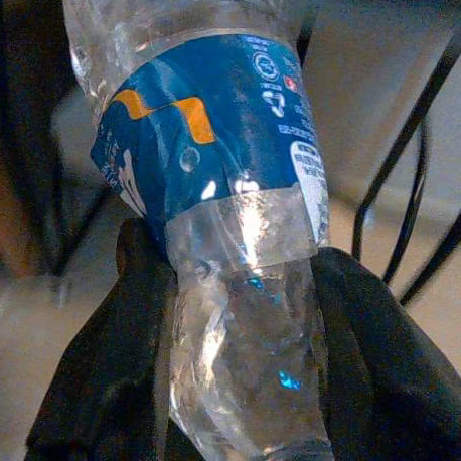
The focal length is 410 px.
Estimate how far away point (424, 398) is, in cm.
5.9
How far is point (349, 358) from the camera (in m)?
0.069
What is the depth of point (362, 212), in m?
0.899
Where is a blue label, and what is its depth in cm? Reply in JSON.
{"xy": [206, 124], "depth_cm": 8.2}
